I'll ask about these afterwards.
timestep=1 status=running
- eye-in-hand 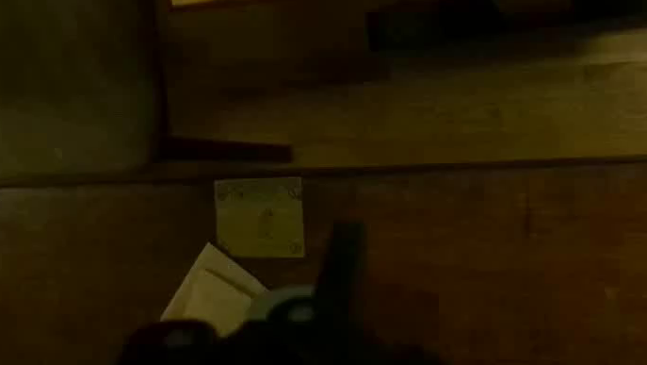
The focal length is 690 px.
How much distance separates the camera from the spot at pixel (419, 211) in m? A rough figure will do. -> Approx. 0.54 meters.
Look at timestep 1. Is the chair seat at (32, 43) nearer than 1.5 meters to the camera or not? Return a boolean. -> True
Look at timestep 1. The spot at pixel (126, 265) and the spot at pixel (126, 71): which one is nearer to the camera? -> The spot at pixel (126, 265).
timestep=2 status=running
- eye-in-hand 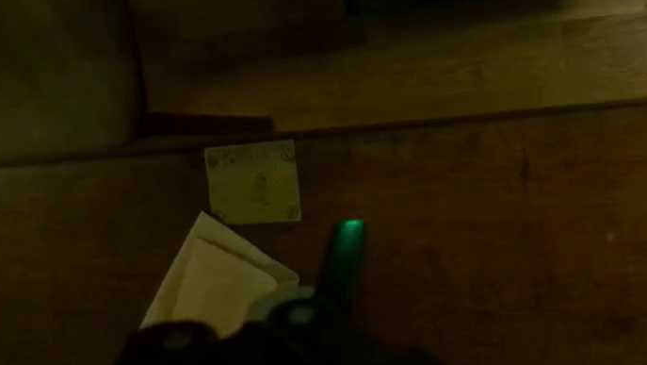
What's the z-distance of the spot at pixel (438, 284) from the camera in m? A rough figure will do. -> Approx. 0.54 meters.
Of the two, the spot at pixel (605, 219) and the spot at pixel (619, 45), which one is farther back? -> The spot at pixel (619, 45).
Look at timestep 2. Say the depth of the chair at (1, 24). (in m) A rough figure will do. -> Approx. 1.05 meters.
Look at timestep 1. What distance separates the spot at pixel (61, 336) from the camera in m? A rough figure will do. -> Approx. 0.68 meters.
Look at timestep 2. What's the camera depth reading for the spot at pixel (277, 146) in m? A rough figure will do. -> Approx. 0.57 meters.
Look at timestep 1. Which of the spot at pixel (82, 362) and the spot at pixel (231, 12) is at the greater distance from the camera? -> The spot at pixel (231, 12).
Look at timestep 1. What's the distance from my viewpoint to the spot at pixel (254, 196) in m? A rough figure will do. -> Approx. 0.59 meters.
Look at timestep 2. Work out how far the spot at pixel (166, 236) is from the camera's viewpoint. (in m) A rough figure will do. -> Approx. 0.62 meters.
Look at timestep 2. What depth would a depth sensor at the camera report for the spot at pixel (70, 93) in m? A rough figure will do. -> Approx. 1.01 meters.
